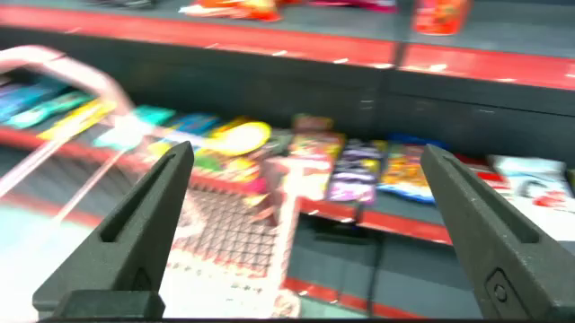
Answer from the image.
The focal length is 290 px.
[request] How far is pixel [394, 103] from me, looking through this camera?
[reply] 830 mm
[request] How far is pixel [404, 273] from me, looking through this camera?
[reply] 1026 mm
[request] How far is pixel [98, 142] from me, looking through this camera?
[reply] 887 mm
